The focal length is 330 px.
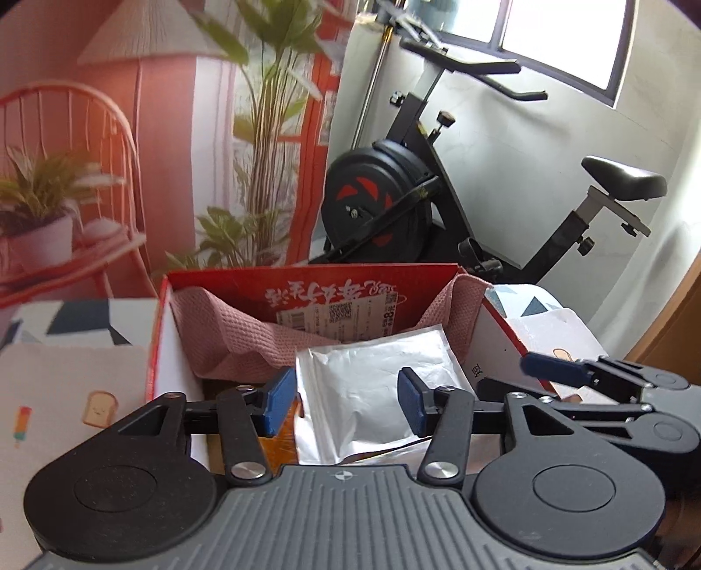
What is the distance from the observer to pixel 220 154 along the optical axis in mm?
598

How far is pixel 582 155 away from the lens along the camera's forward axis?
0.770 m

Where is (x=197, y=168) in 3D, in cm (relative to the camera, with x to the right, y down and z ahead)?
(-29.7, -25.9, 57.9)

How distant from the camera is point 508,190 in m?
1.010

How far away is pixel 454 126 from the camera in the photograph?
105.3 centimetres

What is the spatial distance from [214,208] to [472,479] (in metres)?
0.720

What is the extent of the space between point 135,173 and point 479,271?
0.758m

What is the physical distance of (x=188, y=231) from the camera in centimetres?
64.9

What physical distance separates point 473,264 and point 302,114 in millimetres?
536

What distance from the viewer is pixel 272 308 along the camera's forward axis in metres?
0.311

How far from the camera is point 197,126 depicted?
52.1 cm

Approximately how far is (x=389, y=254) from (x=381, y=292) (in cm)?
81.2

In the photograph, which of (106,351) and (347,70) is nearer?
(106,351)

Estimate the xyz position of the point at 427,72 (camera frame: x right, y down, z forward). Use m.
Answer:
(0.243, -0.656, 0.773)

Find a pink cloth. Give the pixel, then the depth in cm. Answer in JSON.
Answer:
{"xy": [228, 333], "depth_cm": 26.0}

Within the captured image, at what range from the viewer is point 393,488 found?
55mm

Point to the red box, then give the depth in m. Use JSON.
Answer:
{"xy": [500, 333], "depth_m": 0.293}

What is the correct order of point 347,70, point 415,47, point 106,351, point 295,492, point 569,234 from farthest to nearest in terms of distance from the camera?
point 347,70
point 569,234
point 415,47
point 106,351
point 295,492

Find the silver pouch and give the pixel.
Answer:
[373, 395]

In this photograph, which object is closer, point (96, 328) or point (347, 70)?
point (96, 328)
